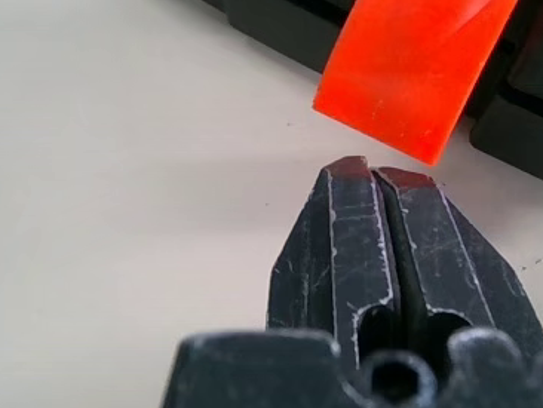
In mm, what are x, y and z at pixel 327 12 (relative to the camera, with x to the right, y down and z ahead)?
(13, -45, 135)

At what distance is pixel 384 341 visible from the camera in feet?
0.209

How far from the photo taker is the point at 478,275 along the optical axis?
64mm

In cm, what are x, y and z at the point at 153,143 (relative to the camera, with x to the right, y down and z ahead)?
(-2.9, -1.6, 15.1)

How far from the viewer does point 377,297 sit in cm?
6.3

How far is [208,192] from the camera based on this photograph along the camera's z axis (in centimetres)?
14.4

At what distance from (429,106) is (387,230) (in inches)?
1.50

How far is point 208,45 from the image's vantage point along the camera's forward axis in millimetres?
166

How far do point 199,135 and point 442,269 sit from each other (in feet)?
0.320

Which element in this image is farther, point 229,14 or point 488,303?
point 229,14

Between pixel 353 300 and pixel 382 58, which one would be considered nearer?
pixel 353 300

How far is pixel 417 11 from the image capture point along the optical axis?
102mm

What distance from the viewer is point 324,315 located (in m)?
0.063

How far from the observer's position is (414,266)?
6.7 centimetres

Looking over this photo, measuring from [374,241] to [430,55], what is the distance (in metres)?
0.047

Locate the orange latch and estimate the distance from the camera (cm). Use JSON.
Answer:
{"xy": [416, 51], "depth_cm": 10.2}
